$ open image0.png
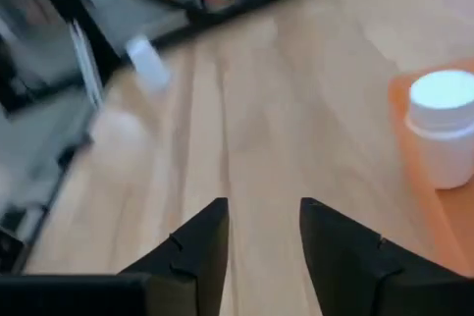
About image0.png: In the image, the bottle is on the right.
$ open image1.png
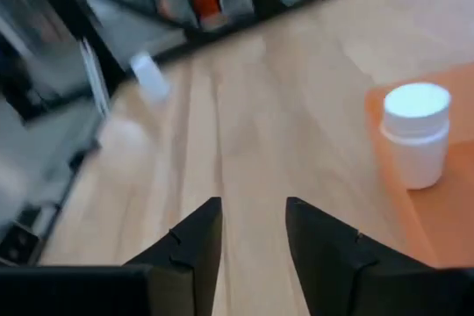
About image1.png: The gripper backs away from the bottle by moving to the left.
